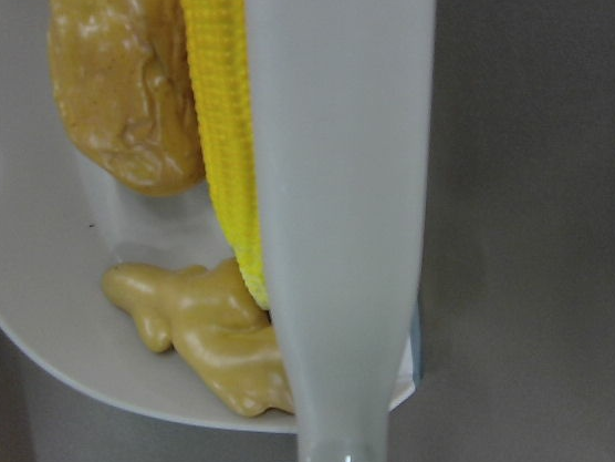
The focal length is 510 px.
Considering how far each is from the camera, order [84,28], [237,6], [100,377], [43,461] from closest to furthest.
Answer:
[237,6]
[84,28]
[100,377]
[43,461]

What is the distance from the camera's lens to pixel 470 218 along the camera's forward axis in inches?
7.36

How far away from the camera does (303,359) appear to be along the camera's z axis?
0.11m

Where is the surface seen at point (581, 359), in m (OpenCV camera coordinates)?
(0.097, 0.046, 0.185)

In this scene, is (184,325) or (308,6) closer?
(308,6)

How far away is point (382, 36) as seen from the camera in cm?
9.4

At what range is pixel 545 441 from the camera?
7.75 inches

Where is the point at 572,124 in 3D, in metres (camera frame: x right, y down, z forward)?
(0.086, -0.035, 0.167)

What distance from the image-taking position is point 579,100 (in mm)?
165

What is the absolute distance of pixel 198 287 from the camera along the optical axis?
0.20 m

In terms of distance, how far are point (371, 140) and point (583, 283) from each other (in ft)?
0.39

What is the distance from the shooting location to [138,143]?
175 mm

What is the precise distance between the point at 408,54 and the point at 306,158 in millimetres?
28

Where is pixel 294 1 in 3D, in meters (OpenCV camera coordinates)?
(-0.002, -0.042, 0.092)

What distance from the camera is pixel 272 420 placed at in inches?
7.66

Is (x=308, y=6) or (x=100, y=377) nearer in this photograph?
(x=308, y=6)

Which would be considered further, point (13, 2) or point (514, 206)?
point (13, 2)

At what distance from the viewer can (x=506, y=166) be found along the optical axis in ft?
0.58

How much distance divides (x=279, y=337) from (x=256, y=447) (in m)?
0.16

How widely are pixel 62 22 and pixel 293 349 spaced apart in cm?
13.3

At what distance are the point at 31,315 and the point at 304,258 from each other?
0.15 meters

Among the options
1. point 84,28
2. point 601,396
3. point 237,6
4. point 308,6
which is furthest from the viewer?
point 601,396

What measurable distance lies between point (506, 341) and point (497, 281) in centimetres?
2.3
